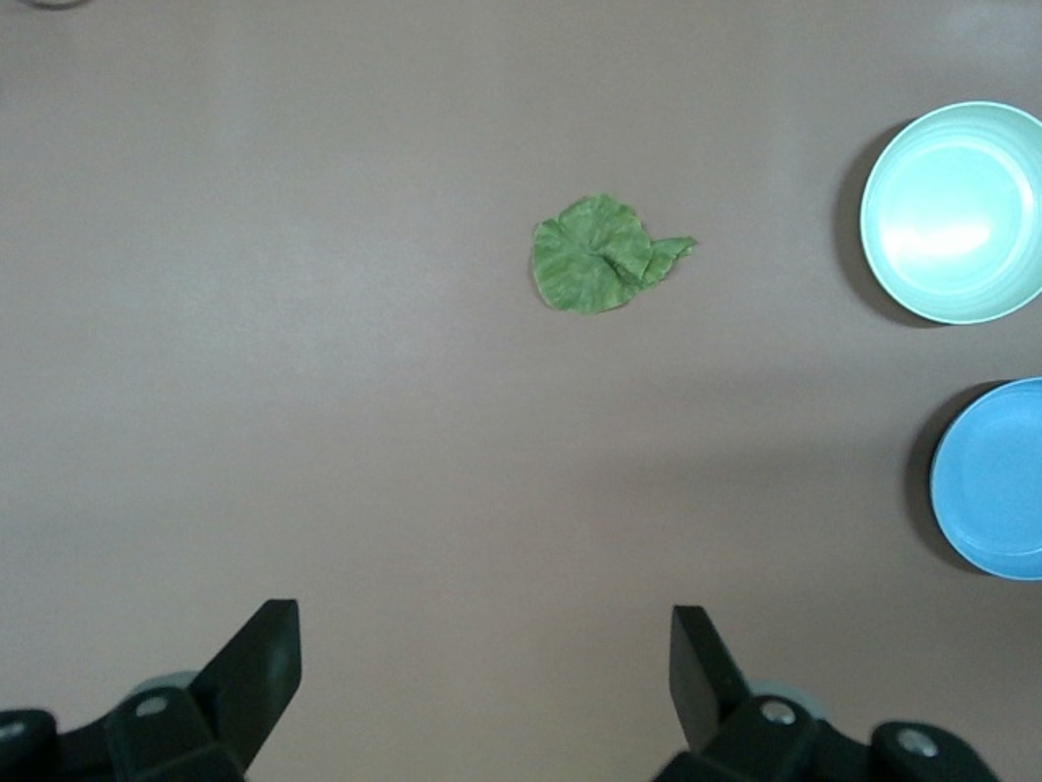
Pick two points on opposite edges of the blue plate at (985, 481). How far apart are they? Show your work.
Real size ≈ 16.9 cm
Edge pixels: (986, 395), (986, 569)
Apparent size = 569 - 395 = 174 px
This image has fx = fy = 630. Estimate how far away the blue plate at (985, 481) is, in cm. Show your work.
Distance from the camera = focal length × real size / apparent size = 630 × 16.9 / 174 = 61.2 cm
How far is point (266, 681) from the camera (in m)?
0.13
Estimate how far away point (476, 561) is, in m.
0.63
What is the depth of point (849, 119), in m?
0.59
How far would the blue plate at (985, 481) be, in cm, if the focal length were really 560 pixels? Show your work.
Distance from the camera = focal length × real size / apparent size = 560 × 16.9 / 174 = 54.4 cm
